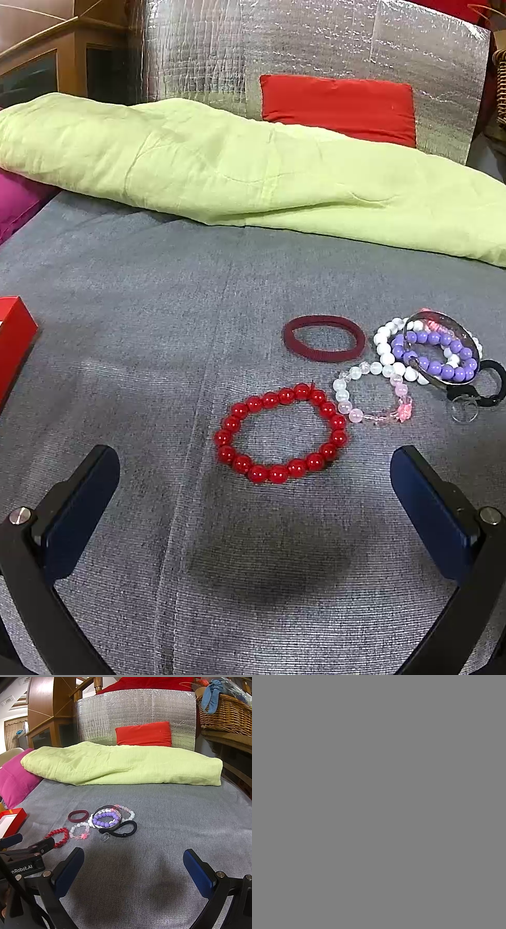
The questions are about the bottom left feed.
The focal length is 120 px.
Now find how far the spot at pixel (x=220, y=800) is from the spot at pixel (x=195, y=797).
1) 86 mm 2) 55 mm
1
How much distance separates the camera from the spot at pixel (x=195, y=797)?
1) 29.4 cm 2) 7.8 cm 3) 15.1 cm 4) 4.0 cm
1
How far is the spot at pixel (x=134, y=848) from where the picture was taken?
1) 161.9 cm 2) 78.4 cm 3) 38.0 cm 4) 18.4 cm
4
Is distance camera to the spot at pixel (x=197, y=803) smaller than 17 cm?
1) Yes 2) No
2
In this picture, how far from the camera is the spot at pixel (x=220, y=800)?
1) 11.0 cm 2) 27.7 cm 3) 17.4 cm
2
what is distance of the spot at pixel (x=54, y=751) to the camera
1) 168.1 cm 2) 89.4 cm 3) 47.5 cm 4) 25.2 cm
3
